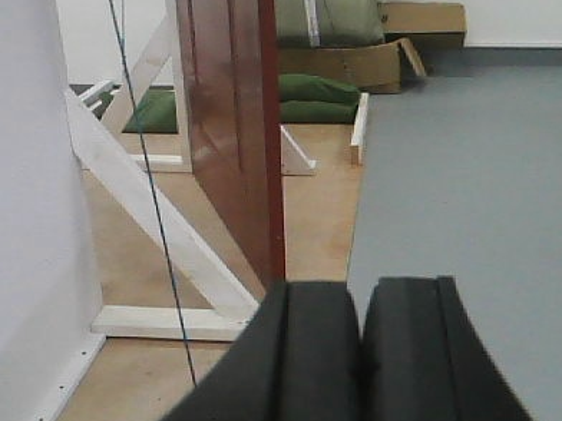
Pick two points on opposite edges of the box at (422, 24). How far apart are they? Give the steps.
True span: about 23.0 cm
Opposite edges: (422, 3), (422, 49)
Span in the image = 49 - 3 = 46 px
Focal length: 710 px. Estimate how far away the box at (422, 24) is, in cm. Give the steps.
Depth = focal length * true span / span in the image = 710 * 23.0 / 46 = 355.0 cm
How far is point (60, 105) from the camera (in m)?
1.433
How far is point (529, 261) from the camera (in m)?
1.947
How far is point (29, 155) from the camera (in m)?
1.312
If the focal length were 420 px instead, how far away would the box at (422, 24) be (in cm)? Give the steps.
Depth = focal length * true span / span in the image = 420 * 23.0 / 46 = 210.0 cm
